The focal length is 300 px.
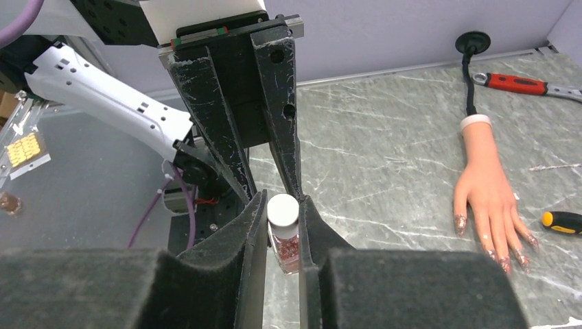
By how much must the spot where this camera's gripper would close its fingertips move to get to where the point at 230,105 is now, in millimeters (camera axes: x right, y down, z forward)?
(-36, -55, 41)

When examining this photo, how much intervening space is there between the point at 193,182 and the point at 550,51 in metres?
0.83

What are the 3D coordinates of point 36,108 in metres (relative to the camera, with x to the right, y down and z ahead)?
(-0.649, -0.136, 0.736)

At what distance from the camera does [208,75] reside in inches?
5.91

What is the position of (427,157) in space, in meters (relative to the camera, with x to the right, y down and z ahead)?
(0.236, -0.010, 0.534)

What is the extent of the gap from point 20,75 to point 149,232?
0.917 ft

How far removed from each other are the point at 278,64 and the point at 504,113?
0.59 m

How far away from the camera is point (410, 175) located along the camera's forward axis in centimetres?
51.6

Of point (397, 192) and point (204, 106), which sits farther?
point (397, 192)

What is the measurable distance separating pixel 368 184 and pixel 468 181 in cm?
15.4

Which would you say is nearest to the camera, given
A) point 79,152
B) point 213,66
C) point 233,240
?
point 233,240

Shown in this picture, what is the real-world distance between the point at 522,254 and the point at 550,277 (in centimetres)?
4.7

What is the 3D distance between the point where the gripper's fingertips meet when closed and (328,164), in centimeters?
40.5

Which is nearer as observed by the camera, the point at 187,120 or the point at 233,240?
the point at 233,240

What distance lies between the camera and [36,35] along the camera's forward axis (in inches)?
13.32

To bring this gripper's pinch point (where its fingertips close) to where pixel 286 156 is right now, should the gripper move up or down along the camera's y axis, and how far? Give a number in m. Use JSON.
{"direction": "up", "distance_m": 0.023}

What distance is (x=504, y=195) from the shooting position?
44.5cm

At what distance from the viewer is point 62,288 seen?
1.23 inches

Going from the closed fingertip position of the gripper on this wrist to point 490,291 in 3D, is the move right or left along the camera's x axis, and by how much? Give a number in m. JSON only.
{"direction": "right", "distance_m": 0.026}

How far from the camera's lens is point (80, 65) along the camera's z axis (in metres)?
0.37

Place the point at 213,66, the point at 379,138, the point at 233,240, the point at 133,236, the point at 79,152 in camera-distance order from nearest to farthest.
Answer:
the point at 233,240, the point at 213,66, the point at 133,236, the point at 379,138, the point at 79,152

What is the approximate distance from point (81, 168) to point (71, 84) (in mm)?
311

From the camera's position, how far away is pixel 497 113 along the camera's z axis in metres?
0.57

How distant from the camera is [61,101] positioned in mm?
373

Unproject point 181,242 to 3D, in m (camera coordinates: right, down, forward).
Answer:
(-0.186, 0.128, 0.480)

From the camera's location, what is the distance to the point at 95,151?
625 mm
